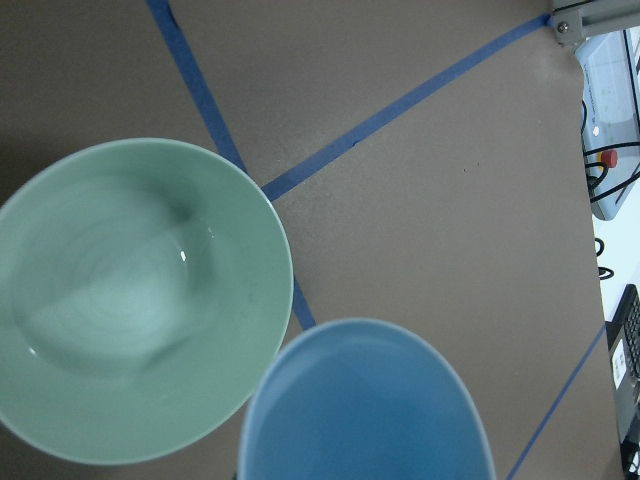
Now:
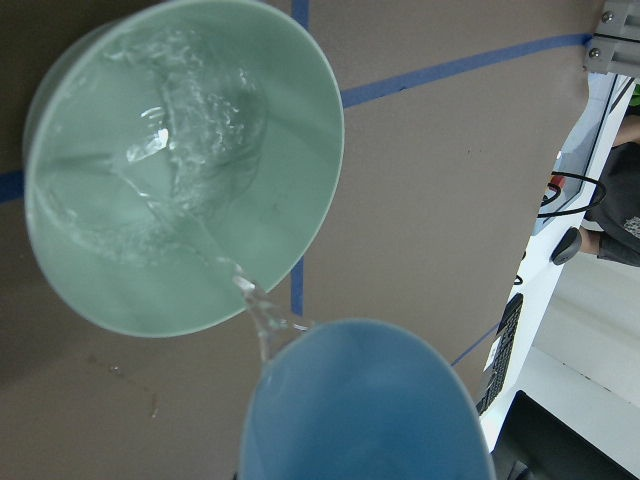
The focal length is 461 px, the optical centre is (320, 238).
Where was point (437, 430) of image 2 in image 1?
out of view
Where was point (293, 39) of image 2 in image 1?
[184, 152]
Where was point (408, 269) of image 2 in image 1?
[453, 306]
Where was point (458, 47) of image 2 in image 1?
[399, 85]
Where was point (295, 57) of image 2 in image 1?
[199, 165]
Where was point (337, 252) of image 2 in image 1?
[358, 315]
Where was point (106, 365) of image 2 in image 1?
out of view
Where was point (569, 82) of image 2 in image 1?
[551, 64]
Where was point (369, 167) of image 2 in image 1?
[354, 224]
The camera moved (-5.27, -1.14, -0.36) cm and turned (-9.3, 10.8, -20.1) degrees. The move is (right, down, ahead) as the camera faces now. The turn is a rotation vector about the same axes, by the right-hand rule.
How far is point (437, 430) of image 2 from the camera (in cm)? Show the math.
In image 1: out of view, so can't triangulate
Depth: about 15.0 cm
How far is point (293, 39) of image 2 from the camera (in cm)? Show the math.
In image 1: (184, 152)
Lens distortion: small
Corrected for the turn = (184, 152) rotated by (9.3, -10.8, 20.1) degrees = (132, -1)
Disparity in x = 132 - 293 = -161 px
Pixels from centre = 132 - 320 = -188 px
Depth = (focal length * move right - pixels from centre * move ahead) / disparity = (461 * (-5.27) - (-188) * (-0.36)) / (-161) = (-2429.47 - 67.68) / (-161) = -2497.15 / (-161) = 15.5 cm
